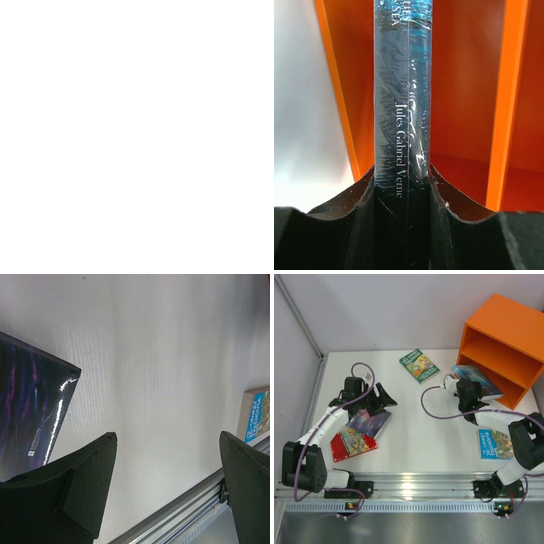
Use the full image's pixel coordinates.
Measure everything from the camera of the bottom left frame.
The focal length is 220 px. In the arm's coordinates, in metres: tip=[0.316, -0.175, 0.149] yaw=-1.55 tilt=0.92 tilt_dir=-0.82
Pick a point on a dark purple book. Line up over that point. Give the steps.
Dark purple book: at (23, 403)
Going straight down, the gripper lands at: (82, 400)
Error right in the picture ~ -0.062 m
Error up in the picture ~ 0.016 m
Picture right, in the arm's axes = (cos(yaw), sin(yaw)) = (cos(-1.55), sin(-1.55)) = (0.021, -1.000)
Picture up, in the arm's axes = (-sin(yaw), cos(yaw)) = (1.000, 0.021)
Move = error right * picture right + error up * picture up = -0.062 * (0.021, -1.000) + 0.016 * (1.000, 0.021) = (0.015, 0.062) m
New position = tip + move = (0.316, -0.175) + (0.015, 0.062) = (0.331, -0.113) m
Distance to move = sqrt(0.015**2 + 0.062**2) = 0.064 m
Lined up before moving (within 0.02 m)? 0.064 >= 0.02, so no
